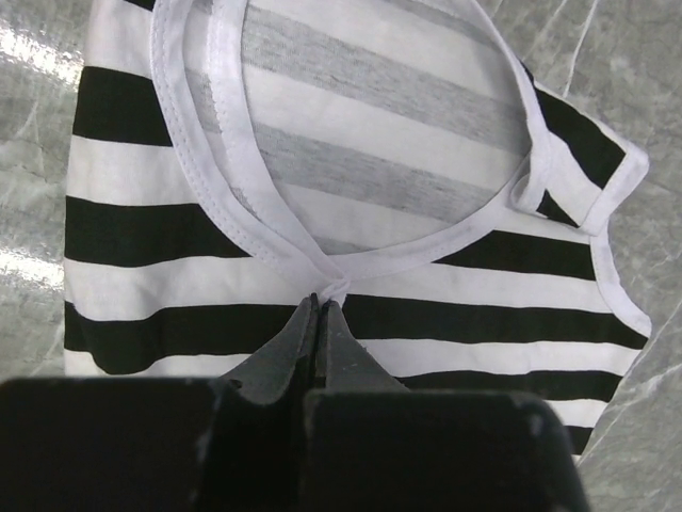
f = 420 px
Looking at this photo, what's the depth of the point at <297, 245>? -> 0.172 metres
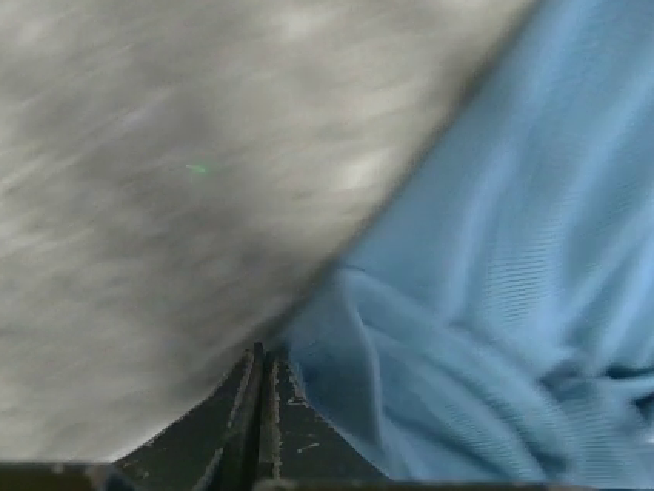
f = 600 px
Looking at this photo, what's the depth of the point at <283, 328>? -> 0.154 metres
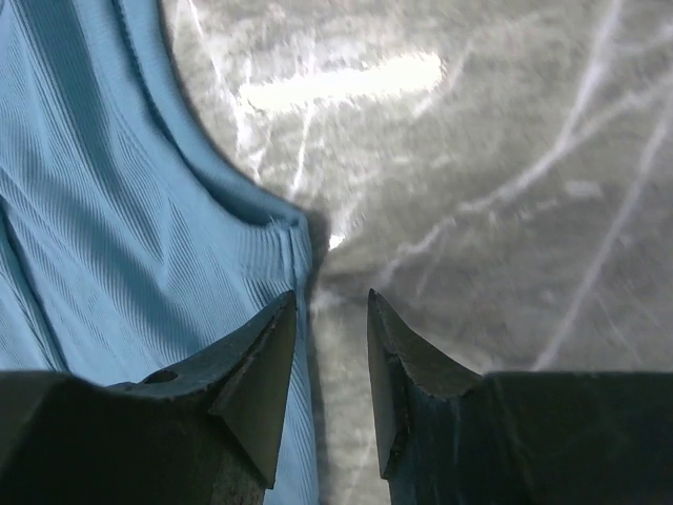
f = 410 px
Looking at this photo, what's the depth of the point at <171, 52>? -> 0.148 metres
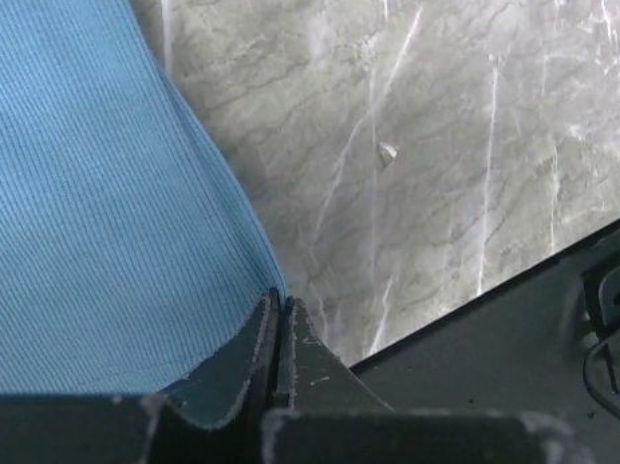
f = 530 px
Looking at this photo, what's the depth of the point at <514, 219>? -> 0.223 metres
